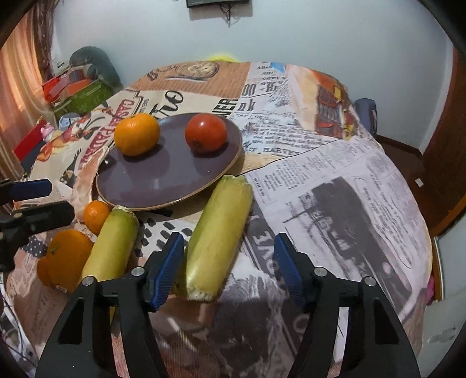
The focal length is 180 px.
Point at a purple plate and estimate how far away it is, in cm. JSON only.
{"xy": [157, 179], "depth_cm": 19.7}
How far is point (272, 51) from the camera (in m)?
0.902
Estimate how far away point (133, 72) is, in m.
1.080
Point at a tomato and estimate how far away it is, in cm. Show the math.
Location: (206, 130)
Endpoints: (185, 136), (226, 129)
Size in pixels = sqrt((226 - 185)**2 + (136 - 129)**2) = 42 px
True size ~ 4.8 cm
Depth = focal length * true size / size in pixels = 180 * 4.8 / 42 = 20.6 cm
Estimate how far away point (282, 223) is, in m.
0.161
